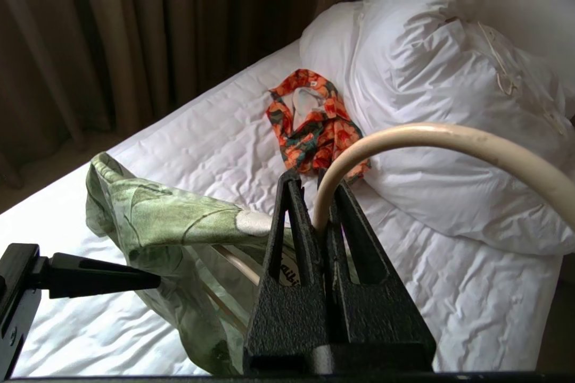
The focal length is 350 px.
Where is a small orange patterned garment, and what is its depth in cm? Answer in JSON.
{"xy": [311, 127], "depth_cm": 97.4}
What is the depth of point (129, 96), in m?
1.642
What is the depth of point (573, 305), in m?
1.627
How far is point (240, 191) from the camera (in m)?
0.931
